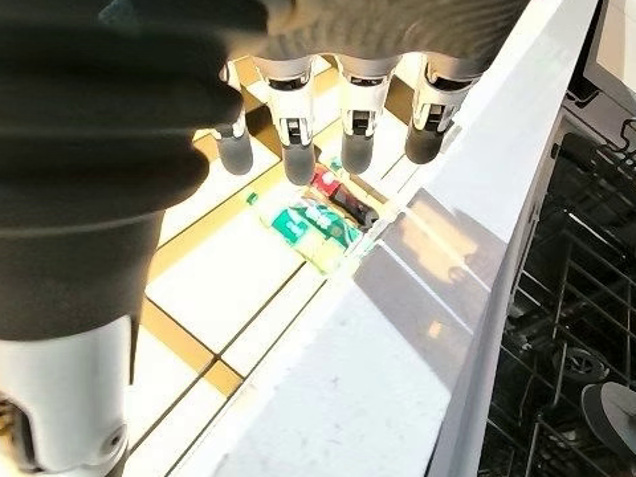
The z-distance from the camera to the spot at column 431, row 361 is 12.8 cm.
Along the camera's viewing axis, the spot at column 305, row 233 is 75.2 cm out.
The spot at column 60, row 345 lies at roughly 5.8 cm from the camera.
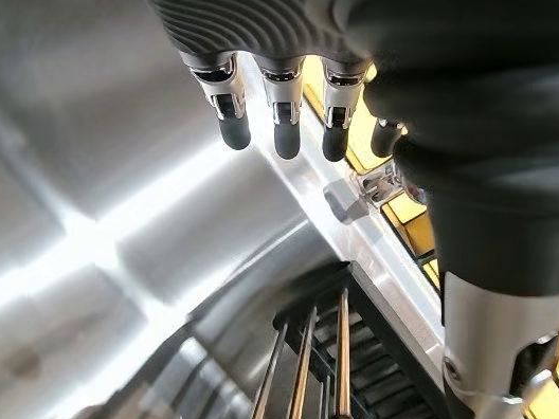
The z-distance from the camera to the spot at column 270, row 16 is 7.3 cm.
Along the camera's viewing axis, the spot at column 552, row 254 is 5.0 cm out.
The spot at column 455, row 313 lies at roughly 7.1 cm from the camera.
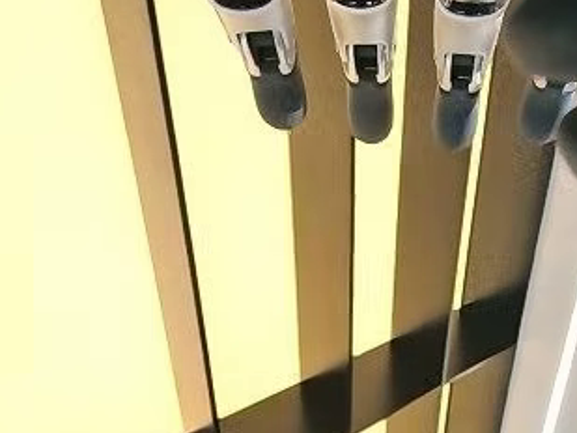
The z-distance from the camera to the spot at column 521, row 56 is 6.2 cm.
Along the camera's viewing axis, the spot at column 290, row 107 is 17.5 cm out.
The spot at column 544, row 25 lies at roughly 5.4 cm from the camera.
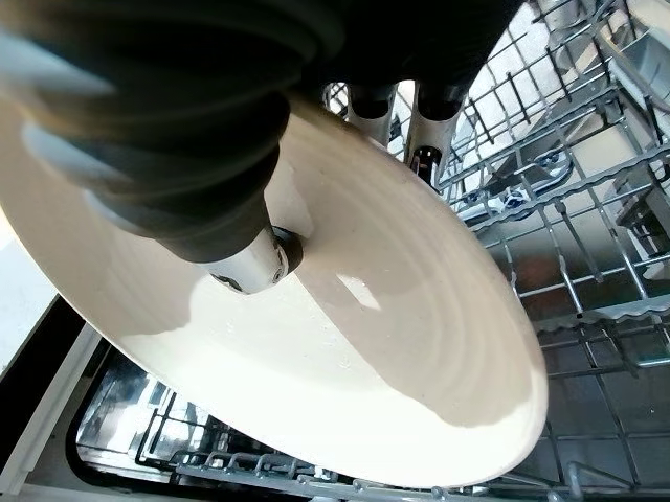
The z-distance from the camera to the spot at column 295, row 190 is 10.1 cm.
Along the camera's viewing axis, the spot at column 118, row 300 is 17.9 cm out.
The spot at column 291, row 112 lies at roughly 6.7 cm from the camera.
